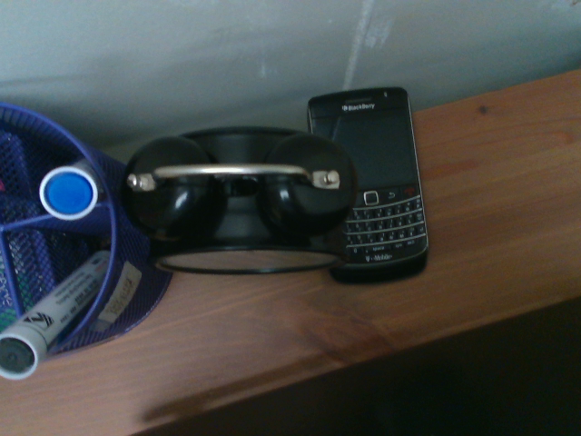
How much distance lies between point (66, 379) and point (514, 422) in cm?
24.1

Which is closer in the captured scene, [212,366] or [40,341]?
[40,341]

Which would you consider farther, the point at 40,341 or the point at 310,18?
the point at 310,18

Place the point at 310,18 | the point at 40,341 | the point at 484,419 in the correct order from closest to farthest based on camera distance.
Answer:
the point at 40,341, the point at 310,18, the point at 484,419

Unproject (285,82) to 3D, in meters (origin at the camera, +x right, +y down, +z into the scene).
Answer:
(-0.003, -0.069, 0.291)

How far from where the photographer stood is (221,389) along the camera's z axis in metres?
0.30

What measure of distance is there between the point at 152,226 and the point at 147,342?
0.12 meters

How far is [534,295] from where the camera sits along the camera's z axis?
0.31 m

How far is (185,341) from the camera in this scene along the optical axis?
0.31m

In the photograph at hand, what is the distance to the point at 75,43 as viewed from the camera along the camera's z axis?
0.21 metres

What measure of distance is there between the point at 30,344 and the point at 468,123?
0.25 metres

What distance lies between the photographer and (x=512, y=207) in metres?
0.32

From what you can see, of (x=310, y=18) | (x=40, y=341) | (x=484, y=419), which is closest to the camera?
(x=40, y=341)

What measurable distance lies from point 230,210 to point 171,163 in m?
0.03

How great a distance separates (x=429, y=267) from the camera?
12.27 inches

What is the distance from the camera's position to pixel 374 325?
12.15 inches

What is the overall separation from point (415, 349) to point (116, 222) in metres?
0.18

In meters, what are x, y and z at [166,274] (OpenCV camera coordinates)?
(-0.067, 0.033, 0.294)

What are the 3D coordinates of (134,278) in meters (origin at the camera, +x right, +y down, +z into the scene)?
(-0.067, 0.028, 0.237)

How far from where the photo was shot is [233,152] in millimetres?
219

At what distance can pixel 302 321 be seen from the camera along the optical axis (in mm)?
309

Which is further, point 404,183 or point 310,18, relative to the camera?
point 404,183

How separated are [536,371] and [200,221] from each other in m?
0.20
